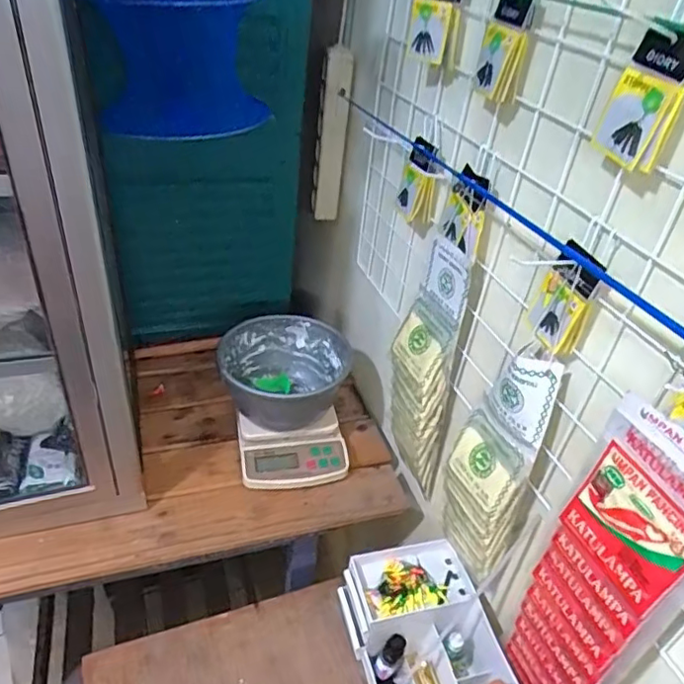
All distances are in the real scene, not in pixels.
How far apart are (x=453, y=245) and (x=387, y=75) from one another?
0.858 feet

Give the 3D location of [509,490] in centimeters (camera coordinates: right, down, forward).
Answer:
(17.4, 15.4, 60.6)

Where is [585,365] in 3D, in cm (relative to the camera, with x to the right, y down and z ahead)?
(23.1, 2.2, 55.4)

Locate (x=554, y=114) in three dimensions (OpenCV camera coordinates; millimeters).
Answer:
(189, -203, 520)

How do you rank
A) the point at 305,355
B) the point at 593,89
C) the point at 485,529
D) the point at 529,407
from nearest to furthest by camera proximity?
the point at 593,89, the point at 529,407, the point at 485,529, the point at 305,355

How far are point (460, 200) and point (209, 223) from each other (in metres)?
0.516

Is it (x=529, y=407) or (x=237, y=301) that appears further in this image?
(x=237, y=301)

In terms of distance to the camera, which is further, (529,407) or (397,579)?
(397,579)

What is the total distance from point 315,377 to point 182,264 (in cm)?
32.9

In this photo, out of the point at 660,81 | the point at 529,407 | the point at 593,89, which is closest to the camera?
the point at 660,81

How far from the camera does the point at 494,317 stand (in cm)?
68.3

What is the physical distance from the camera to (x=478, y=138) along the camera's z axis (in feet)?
2.026

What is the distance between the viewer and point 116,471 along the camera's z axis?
0.790 metres

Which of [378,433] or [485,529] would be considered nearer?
[485,529]

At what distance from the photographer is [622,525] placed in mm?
466

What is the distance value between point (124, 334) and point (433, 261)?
24.70 inches

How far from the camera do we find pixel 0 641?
4.592 ft

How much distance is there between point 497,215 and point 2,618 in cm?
147.9

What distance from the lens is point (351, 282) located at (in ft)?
3.343

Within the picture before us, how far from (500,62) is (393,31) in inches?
9.88

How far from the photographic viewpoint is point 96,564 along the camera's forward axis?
2.403 feet

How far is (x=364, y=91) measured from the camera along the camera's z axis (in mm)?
827

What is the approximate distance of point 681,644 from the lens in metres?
0.488
